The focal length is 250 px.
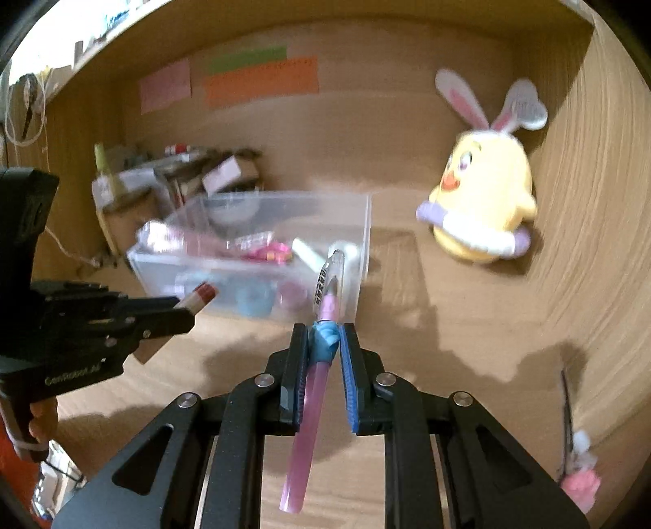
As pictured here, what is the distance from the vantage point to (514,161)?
0.200 metres

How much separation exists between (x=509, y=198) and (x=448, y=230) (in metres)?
0.083

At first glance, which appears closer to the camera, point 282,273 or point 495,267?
point 282,273

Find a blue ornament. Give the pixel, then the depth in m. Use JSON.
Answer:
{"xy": [322, 326], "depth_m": 0.121}

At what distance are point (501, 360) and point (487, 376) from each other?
0.026 meters

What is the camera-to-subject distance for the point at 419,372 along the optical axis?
190 millimetres

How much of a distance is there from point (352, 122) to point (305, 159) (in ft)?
0.334

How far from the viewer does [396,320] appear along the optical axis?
239 mm

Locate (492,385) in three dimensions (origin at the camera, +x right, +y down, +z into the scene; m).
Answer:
(0.151, 0.101, 0.166)

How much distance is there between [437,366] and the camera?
19.2cm

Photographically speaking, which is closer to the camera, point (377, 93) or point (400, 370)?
point (400, 370)

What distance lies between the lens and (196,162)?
343mm

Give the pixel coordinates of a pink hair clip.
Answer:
[578, 476]

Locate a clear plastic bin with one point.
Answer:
[364,228]

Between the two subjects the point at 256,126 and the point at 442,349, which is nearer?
the point at 442,349

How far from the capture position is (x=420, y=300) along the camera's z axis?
258 mm

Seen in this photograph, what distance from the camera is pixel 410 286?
0.906 ft

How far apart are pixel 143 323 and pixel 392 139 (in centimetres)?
39.1

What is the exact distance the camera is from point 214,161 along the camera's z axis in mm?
343

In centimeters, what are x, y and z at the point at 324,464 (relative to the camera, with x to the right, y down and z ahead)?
(0.3, 13.4, 13.6)
